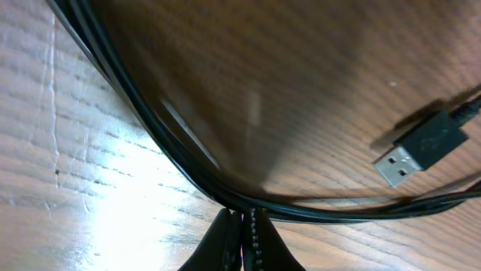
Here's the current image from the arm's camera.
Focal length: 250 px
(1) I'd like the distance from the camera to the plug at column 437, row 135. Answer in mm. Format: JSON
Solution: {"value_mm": 93}
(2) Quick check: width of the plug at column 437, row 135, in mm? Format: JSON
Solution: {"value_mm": 16}
